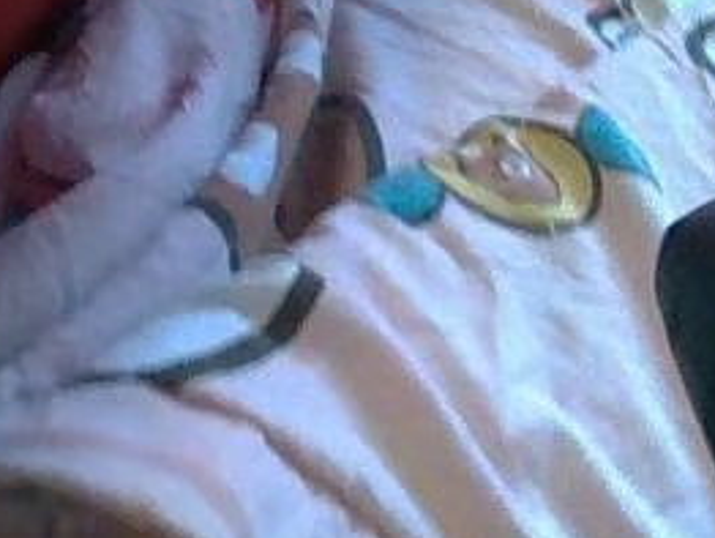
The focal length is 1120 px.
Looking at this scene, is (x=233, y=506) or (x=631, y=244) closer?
(x=233, y=506)

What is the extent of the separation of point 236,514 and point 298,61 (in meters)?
0.268

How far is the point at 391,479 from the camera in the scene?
0.345 metres

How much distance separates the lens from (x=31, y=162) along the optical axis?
43.6 centimetres

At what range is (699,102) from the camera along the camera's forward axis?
1.792 ft

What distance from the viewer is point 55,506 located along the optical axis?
0.304m

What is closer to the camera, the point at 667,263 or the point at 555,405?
the point at 667,263

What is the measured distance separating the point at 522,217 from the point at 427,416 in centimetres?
13.0

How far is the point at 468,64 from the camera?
0.563m

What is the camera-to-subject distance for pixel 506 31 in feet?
1.948

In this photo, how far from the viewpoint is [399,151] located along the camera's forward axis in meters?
0.500

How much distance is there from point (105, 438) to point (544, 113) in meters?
0.287

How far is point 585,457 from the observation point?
1.271 feet

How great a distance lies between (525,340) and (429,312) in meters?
0.040

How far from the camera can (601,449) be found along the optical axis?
1.301 feet

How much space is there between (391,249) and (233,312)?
80mm

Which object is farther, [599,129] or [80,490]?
[599,129]

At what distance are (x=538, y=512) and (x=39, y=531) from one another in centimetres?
16.1

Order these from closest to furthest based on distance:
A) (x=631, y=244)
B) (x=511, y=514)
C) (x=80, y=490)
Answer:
(x=80, y=490) → (x=511, y=514) → (x=631, y=244)

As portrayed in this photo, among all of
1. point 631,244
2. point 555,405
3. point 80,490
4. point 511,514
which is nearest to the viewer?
point 80,490

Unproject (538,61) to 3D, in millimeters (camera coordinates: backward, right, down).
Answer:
(-575, 92, -109)

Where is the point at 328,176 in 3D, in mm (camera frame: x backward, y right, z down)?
(-495, -15, -42)

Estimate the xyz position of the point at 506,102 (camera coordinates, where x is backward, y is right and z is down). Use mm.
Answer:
(-536, 70, -81)
